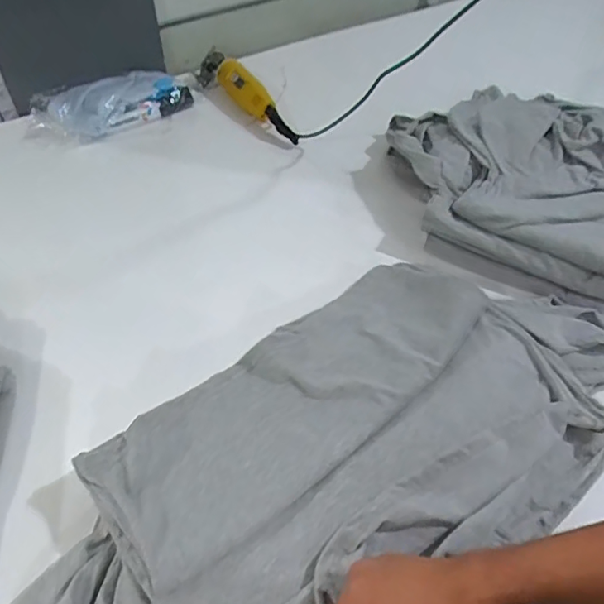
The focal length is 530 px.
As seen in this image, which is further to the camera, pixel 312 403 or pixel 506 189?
pixel 506 189

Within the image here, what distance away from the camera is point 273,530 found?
0.509 metres

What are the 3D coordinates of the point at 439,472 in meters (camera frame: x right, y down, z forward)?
(0.146, 0.180, 0.559)

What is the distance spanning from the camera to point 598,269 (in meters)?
0.721

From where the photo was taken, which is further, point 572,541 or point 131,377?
point 131,377

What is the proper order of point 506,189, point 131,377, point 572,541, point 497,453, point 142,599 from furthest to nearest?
point 506,189 > point 131,377 > point 497,453 > point 142,599 > point 572,541

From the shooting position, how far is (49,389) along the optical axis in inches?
26.01

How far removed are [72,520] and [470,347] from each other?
0.492 meters

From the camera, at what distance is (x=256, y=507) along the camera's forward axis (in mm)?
524

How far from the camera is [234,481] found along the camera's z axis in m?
0.543

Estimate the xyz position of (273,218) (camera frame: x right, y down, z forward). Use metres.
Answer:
(-0.047, -0.137, 0.867)

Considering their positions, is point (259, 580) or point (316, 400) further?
point (316, 400)

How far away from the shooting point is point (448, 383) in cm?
62.1

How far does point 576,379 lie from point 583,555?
29.8cm

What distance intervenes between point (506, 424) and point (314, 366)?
227 millimetres

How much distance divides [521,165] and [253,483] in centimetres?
62.0

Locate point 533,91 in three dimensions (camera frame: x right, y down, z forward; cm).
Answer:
(99.4, -90.5, 226.8)

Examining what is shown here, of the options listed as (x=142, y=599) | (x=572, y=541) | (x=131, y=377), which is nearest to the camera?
(x=572, y=541)

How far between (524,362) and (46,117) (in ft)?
3.133

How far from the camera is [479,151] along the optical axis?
836mm

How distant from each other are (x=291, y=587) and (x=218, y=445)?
0.158 m

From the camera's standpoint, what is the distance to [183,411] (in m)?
0.585

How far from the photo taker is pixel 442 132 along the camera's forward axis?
2.960ft
